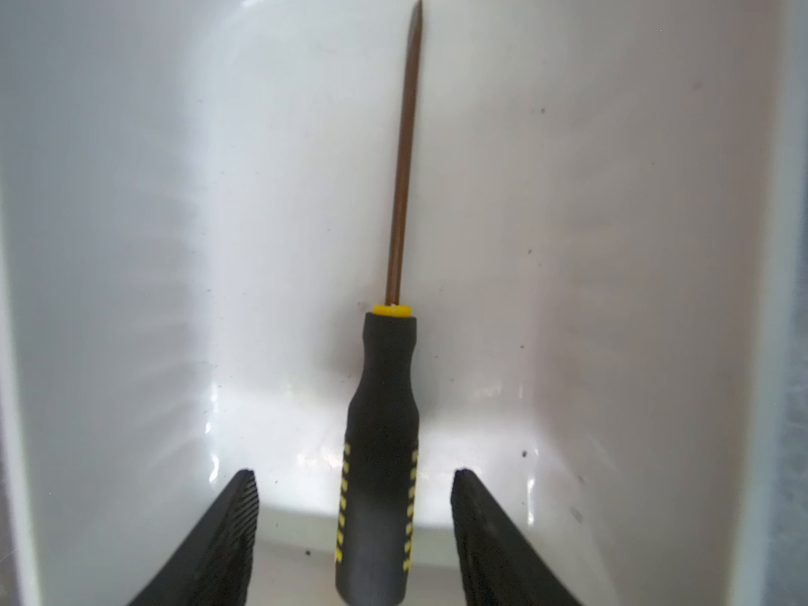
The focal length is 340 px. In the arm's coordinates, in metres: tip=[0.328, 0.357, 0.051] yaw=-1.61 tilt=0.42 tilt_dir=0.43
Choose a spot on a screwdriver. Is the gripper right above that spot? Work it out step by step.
Screwdriver: pixel (373, 541)
Going straight down, the gripper lands at: (367, 458)
Gap right in the image: about 0.002 m
Gap up in the image: about -0.025 m
Image right, in the arm's axes = (cos(yaw), sin(yaw)) = (cos(-1.61), sin(-1.61)) = (-0.039, -0.999)
Image up, in the arm's axes = (-sin(yaw), cos(yaw)) = (0.999, -0.039)
Move = gap right * image right + gap up * image up = 0.002 * (-0.039, -0.999) + (-0.025) * (0.999, -0.039) = (-0.025, -0.001) m
Goal = tip + move = (0.328, 0.357) + (-0.025, -0.001) = (0.303, 0.356) m
Length of the move = sqrt((-0.025)^2 + (-0.001)^2) = 0.025 m
Lined up (within 0.02 m)? 0.025 >= 0.02, so no
